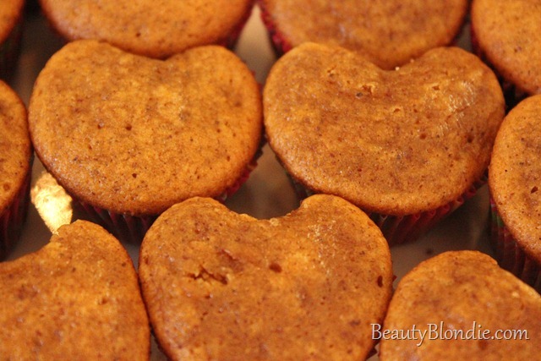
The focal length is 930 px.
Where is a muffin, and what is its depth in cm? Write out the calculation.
Position in the image: (385, 131)
Opposite edges: (265, 109), (489, 150)
Size in pixels = √((489 − 265)² + (150 − 109)²) = 228 px
Physical size ≈ 6.5 cm
Depth = focal length × physical size / size in pixels = 930 × 6.5 / 228 = 26.5 cm
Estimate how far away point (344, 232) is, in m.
0.249
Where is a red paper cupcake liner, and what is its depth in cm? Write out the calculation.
Position in the image: (408, 221)
Opposite edges: (297, 194), (472, 196)
Size in pixels = √((472 − 297)² + (196 − 194)²) = 175 px
Physical size ≈ 5.2 cm
Depth = focal length × physical size / size in pixels = 930 × 5.2 / 175 = 27.6 cm
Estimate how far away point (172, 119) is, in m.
0.264
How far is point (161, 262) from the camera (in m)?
0.241
